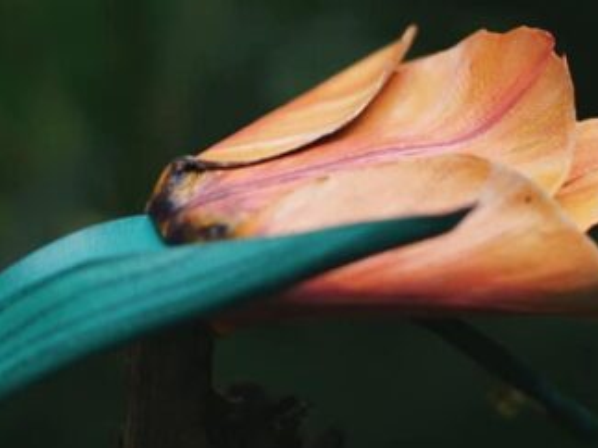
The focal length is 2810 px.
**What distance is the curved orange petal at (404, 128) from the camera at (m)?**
0.290 m

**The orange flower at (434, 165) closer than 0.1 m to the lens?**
nope

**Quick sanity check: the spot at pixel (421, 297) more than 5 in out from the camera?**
yep

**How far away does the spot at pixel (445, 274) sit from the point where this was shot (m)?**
0.266 m

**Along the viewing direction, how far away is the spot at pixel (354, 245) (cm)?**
26.0 cm

